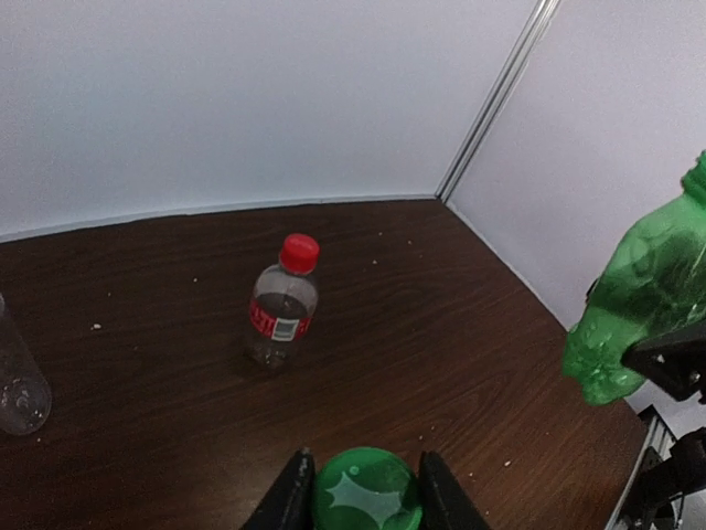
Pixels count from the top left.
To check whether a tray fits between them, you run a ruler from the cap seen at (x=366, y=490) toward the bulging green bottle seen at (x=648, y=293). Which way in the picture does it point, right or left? right
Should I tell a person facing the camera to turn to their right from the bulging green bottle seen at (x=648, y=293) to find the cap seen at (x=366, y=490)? yes
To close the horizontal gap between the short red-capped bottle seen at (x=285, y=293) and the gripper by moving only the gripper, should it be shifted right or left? left
